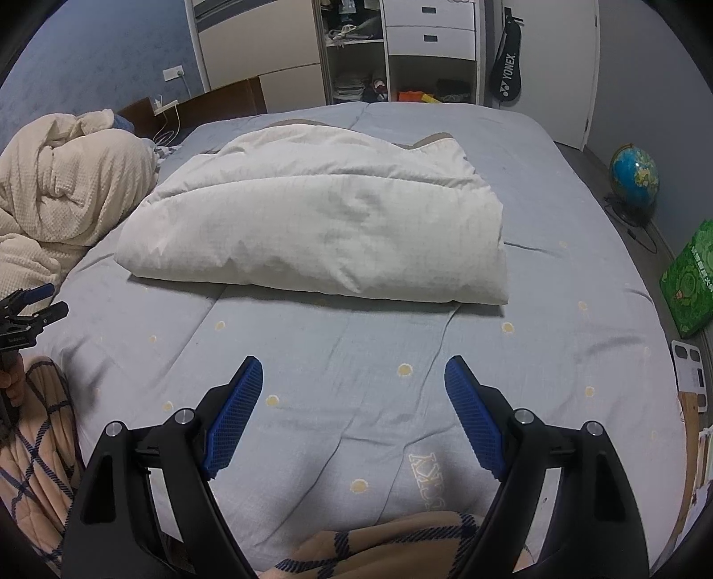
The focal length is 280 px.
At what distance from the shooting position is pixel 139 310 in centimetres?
33.0

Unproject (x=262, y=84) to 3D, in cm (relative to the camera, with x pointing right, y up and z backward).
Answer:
(-64.2, 139.7, -140.4)

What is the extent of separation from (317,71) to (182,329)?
1.708m

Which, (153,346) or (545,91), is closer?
(153,346)

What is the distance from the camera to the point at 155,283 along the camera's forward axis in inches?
14.33

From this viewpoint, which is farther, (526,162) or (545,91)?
(545,91)

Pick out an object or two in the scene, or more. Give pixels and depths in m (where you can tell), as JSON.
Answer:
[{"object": "green bag", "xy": [690, 280]}, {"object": "quilt", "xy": [321, 232], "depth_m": 0.273}, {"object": "globe", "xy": [635, 176]}]

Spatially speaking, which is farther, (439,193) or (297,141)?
(297,141)

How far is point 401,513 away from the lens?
162 mm

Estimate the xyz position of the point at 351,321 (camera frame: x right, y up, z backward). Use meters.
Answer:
(-0.004, -0.035, -0.290)

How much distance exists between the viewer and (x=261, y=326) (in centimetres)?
29.4

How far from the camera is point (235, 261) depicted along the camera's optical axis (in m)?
0.292

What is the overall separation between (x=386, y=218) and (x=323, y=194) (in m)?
0.070

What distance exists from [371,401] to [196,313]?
0.249 m

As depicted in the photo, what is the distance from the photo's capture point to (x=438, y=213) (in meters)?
0.252

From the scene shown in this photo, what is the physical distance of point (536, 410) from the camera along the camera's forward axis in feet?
0.657

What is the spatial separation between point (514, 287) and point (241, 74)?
6.840 ft

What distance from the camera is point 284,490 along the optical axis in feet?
0.595
